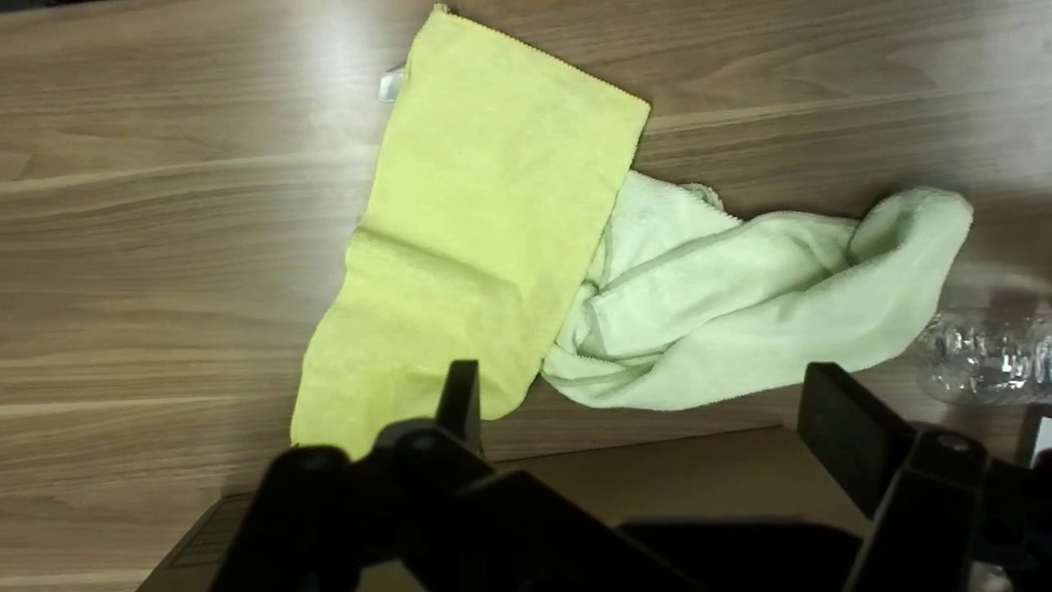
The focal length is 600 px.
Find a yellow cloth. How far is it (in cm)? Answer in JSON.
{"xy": [513, 132], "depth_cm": 39.4}
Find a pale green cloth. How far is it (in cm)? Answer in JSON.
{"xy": [721, 301], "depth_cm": 41.4}
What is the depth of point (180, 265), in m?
0.445
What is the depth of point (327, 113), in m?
0.408
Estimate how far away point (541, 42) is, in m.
0.387
